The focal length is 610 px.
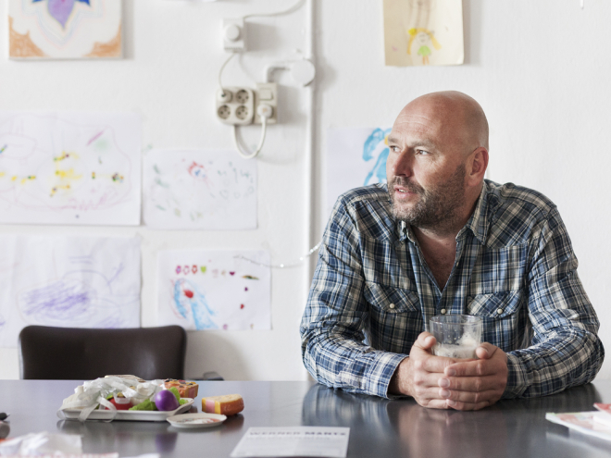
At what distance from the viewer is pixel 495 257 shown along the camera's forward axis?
1.43 metres

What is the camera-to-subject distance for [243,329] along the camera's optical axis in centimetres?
203

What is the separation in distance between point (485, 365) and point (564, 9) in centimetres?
146

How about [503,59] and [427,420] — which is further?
[503,59]

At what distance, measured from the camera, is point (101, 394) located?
997 millimetres

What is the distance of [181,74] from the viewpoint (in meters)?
2.04

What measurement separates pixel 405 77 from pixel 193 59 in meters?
0.71

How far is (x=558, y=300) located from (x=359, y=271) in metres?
0.44

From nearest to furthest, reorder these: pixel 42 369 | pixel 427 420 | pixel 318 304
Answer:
pixel 427 420 → pixel 318 304 → pixel 42 369

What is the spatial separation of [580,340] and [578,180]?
927 millimetres

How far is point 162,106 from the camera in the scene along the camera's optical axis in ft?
6.69

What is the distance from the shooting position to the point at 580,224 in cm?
200

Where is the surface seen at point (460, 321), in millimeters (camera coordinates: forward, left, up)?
(1015, -258, -154)

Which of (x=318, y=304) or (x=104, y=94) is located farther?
(x=104, y=94)

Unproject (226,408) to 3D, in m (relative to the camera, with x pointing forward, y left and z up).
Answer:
(0.97, 0.13, -0.29)

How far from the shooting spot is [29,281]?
2047mm

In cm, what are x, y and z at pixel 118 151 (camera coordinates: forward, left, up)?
(203, 62, 26)

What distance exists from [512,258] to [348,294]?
396mm

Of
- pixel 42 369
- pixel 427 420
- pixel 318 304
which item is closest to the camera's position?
pixel 427 420

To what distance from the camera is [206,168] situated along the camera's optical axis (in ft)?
6.63

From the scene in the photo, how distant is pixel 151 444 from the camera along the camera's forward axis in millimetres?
839

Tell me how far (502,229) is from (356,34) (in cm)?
90

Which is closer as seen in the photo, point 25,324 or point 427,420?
point 427,420
